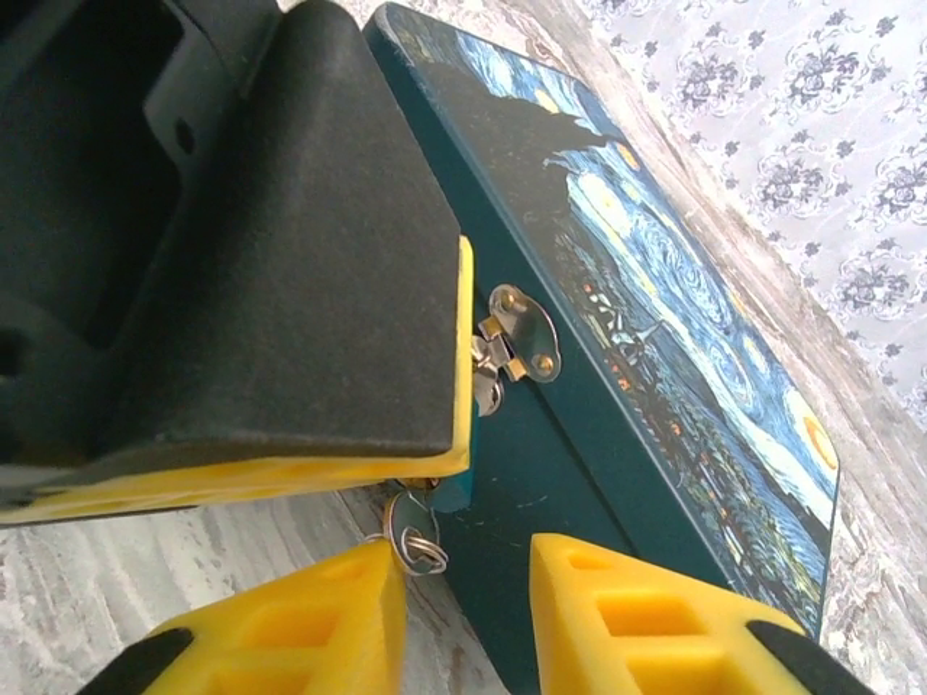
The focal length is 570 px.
The box seen at (653, 348) won't move. To reach it, does the padlock seen at (452, 490) go up or down in the image?
up
Determine whether the gripper fingers lie to the left or right of the small key seen at (410, 519) in image coordinates.
right
gripper close to the box seen at (653, 348): should it move right or left to line up?
right
On the image's horizontal axis, does the padlock seen at (452, 490) fall left or right of the box seen at (653, 348)?
left
Does 11 centimeters of forward motion undershoot the box seen at (653, 348), in terms of where the gripper's fingertips end up? Return a boolean.
False
